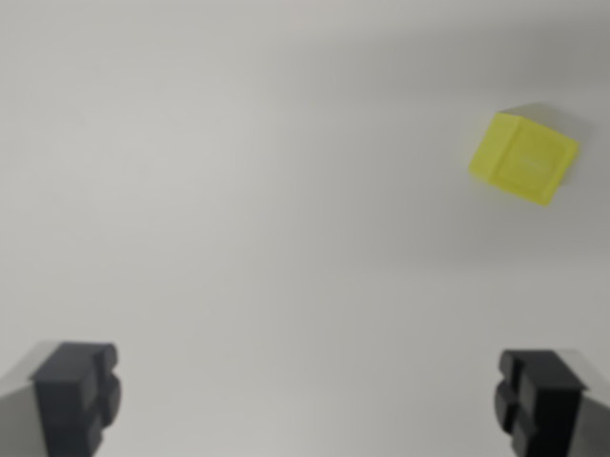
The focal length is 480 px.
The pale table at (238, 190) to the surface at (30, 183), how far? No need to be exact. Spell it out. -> one hundred ninety millimetres
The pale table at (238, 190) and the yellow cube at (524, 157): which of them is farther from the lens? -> the pale table
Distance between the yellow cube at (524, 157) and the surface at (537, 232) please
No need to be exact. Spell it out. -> one hundred three millimetres
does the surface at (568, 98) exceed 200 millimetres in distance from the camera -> yes
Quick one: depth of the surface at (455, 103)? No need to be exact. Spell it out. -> four hundred twelve millimetres
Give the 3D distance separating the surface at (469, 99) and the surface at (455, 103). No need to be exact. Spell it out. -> twelve millimetres
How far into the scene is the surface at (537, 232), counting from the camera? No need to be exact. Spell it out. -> four hundred forty-four millimetres
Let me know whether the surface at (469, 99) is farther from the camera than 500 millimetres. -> no
